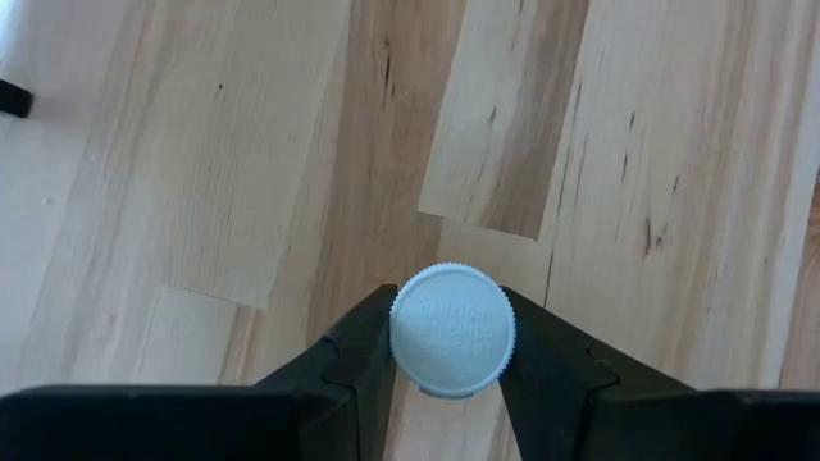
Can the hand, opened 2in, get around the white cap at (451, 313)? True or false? True
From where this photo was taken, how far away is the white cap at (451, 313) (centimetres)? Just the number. 8.7
